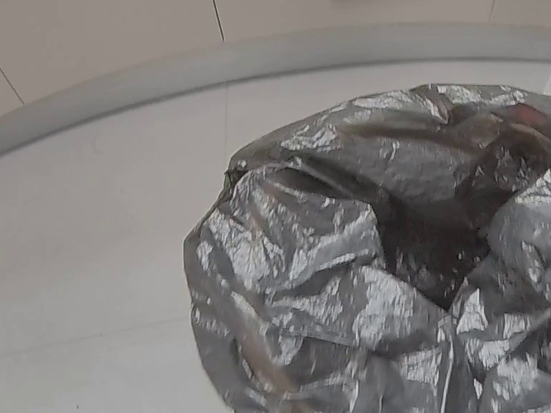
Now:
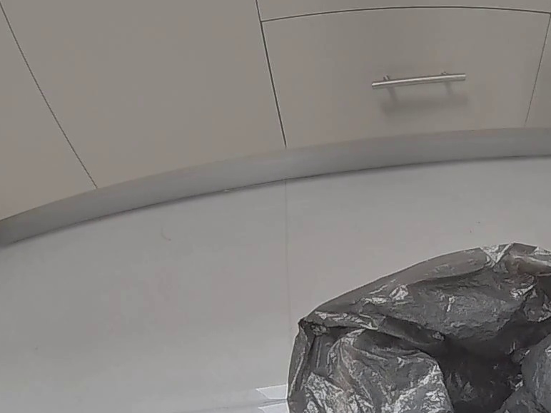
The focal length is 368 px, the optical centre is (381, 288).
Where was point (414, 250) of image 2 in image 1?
hidden
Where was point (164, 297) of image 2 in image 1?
[93, 213]
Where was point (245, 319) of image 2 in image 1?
[178, 226]
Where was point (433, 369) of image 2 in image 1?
[366, 214]
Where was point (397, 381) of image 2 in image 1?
[318, 224]
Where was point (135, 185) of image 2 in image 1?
[64, 99]
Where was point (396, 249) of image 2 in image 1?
hidden
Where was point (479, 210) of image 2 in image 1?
hidden
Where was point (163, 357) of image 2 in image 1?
[92, 274]
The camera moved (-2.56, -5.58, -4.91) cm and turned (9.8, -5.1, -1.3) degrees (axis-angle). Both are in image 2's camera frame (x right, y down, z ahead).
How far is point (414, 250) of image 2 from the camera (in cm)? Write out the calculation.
Same point in image 1: hidden, so can't triangulate
Depth by eye ≈ 61.9 cm
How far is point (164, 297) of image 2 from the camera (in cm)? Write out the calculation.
Same point in image 1: (93, 213)
Lens distortion: too large to triangulate
Depth by eye ≈ 56.6 cm
